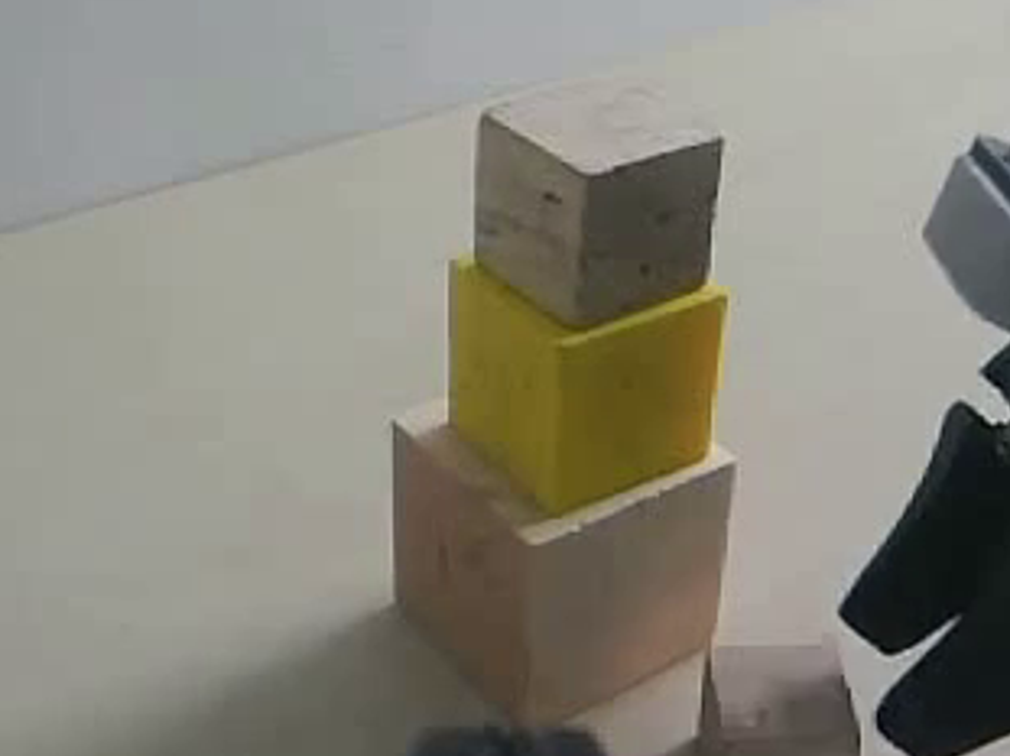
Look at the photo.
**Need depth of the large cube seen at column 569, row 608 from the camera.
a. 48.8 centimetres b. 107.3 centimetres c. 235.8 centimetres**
a.

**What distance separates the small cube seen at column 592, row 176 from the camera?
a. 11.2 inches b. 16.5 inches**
b.

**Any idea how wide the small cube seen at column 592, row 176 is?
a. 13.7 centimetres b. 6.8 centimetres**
b.

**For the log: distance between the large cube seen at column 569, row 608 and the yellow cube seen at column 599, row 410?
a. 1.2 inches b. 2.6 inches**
b.

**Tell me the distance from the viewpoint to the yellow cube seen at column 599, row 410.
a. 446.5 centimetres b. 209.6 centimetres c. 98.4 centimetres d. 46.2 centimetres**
d.

